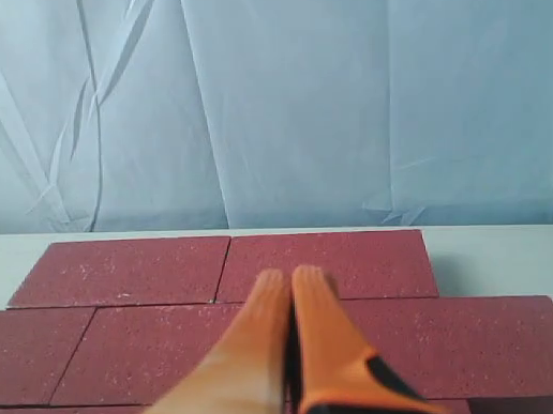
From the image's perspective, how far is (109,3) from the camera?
641 millimetres

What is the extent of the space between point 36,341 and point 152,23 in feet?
1.26

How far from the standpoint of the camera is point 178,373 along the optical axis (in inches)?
20.14

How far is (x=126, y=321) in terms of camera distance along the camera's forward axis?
576 millimetres

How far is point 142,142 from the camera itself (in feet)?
2.45

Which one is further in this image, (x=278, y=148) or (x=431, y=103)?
(x=278, y=148)

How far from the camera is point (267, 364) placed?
0.08 m

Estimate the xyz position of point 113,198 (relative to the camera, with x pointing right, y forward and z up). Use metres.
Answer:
(-0.245, 0.808, 0.014)

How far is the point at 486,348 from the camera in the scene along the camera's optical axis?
492 mm

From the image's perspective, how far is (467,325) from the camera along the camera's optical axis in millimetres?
516

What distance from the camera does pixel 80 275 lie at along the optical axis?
0.65 meters

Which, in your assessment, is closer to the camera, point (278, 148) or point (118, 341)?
point (118, 341)

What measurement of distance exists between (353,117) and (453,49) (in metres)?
0.15

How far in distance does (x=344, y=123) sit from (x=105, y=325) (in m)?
0.38

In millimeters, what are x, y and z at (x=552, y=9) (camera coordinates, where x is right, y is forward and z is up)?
(314, 580, 225)

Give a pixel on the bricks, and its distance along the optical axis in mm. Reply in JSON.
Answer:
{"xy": [330, 259], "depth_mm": 620}

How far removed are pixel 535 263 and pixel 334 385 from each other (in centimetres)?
65.2

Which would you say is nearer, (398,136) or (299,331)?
(299,331)
